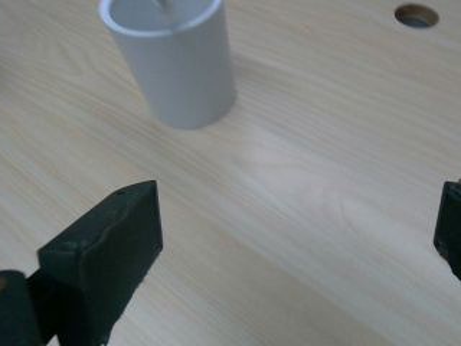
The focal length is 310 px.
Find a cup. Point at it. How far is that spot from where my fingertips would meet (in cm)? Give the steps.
Where the fingertips would meet: pixel (295, 191), depth ≈ 11.2 cm
Cup: pixel (170, 61), depth ≈ 21.5 cm
Forward = object depth − fingertip depth = 21.5 − 11.2 = 10.3 cm
Right of the fingertips ≈ -7.7 cm
Down from the fingertips ≈ -8.3 cm
Total distance = √(forward² + right² + down²) = √(10.3² + (-7.7)² + (-8.3)²) = 15.3 cm
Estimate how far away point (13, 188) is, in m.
0.251
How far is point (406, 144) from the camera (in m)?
0.263
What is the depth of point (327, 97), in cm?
29.4
